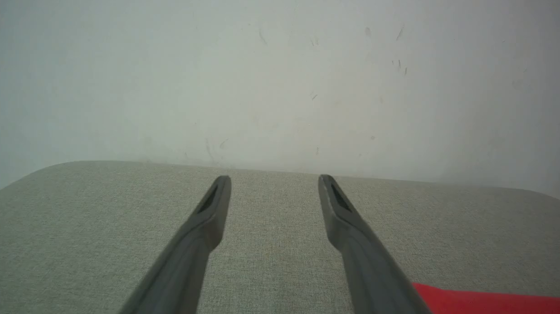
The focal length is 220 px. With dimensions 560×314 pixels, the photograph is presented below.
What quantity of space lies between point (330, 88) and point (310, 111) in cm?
6.6

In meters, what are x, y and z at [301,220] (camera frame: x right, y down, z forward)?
(0.028, 0.083, 0.296)

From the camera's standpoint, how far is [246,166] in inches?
22.67

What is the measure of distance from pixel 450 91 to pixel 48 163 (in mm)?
1005

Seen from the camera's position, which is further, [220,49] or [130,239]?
[220,49]

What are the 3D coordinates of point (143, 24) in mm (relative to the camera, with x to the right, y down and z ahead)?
(-265, -260, 421)

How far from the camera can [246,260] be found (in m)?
0.23

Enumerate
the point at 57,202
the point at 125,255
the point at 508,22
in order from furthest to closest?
the point at 508,22 → the point at 57,202 → the point at 125,255

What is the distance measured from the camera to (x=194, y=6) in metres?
0.41

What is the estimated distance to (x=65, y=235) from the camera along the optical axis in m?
0.25

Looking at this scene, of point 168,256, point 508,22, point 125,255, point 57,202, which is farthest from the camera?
point 508,22

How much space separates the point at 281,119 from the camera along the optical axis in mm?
514

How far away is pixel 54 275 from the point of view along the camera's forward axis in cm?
20.5

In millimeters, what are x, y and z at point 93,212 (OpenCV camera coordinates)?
(-238, 72, 284)

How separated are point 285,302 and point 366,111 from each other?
42.7 centimetres

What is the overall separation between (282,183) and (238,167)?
22.0cm

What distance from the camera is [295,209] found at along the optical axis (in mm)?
318

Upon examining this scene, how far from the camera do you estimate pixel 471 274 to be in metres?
0.24

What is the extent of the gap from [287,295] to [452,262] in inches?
7.69

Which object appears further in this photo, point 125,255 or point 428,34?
point 428,34

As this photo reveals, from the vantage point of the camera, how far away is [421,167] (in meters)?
0.57

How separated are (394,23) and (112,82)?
598 millimetres

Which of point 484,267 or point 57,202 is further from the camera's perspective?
point 57,202
